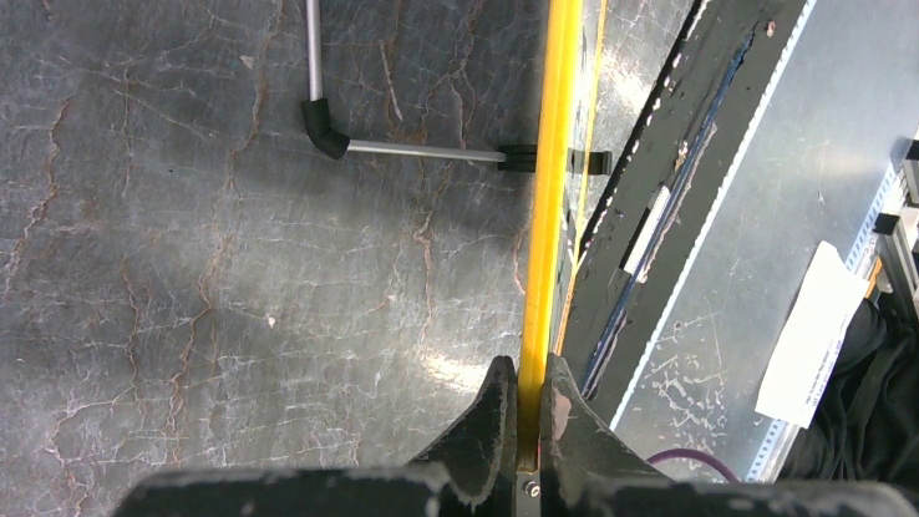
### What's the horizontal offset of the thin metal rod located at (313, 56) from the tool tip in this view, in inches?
3.4 to the left

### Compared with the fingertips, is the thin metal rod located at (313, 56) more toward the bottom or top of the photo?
top

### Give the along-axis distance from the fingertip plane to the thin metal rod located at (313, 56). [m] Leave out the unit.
0.134

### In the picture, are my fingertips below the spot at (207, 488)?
no

